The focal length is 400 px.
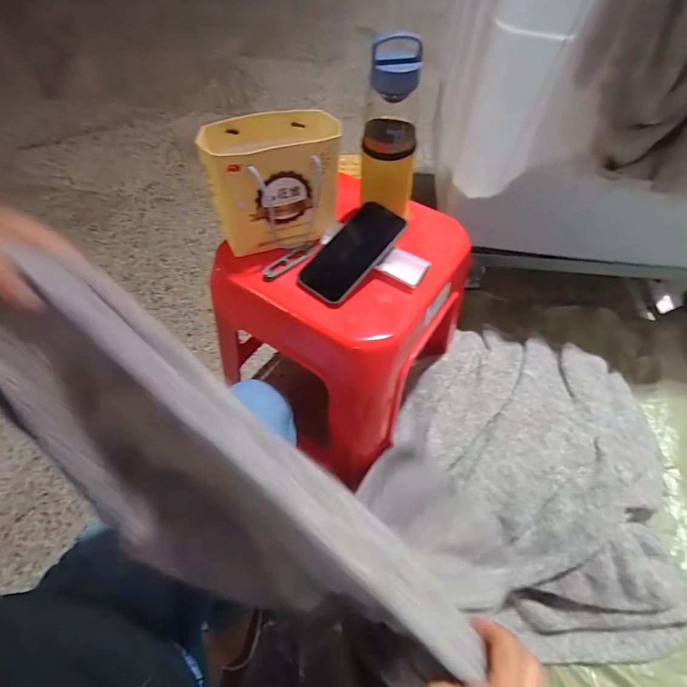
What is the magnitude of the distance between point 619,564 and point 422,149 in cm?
138.8

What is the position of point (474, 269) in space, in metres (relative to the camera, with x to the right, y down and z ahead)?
(0.350, -0.198, 1.085)

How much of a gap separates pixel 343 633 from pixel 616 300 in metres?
1.092

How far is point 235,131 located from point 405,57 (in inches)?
8.43

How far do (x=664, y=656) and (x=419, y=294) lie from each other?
0.779m

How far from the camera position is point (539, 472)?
643 mm

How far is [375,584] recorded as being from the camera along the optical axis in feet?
0.910

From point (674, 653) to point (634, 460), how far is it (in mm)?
352

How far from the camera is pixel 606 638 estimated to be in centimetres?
70.2

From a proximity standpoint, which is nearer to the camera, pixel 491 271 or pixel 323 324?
pixel 323 324

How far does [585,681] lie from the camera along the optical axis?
2.255 feet

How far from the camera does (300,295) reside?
1.731ft

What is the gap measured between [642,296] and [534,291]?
316 millimetres

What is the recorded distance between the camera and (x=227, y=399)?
0.275m

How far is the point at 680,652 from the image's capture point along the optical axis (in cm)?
70.4

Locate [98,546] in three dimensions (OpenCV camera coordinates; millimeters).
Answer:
(-294, 244, 485)

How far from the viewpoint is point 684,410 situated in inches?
37.50

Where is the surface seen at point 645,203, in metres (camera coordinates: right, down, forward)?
(0.633, -0.293, 0.847)

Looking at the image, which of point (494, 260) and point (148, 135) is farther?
point (148, 135)

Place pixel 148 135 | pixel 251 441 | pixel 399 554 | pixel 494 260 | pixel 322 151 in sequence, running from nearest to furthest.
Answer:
pixel 251 441 → pixel 399 554 → pixel 322 151 → pixel 494 260 → pixel 148 135

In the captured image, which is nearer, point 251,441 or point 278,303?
point 251,441

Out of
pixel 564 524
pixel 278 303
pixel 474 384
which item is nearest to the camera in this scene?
pixel 278 303

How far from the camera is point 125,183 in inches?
51.72
